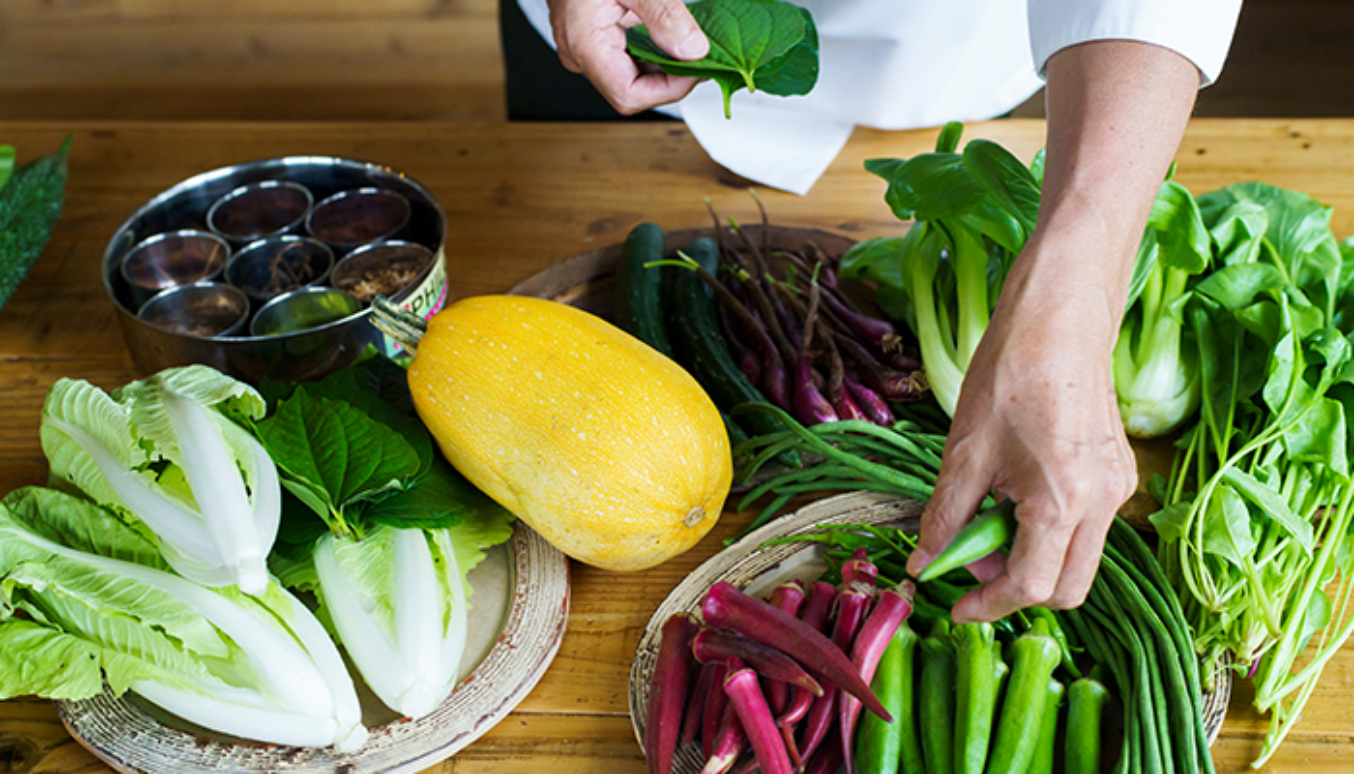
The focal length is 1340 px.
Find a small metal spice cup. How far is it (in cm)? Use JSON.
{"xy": [302, 312], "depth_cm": 84.7}
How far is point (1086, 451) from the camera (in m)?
0.543
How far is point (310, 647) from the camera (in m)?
0.663
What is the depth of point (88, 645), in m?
0.642
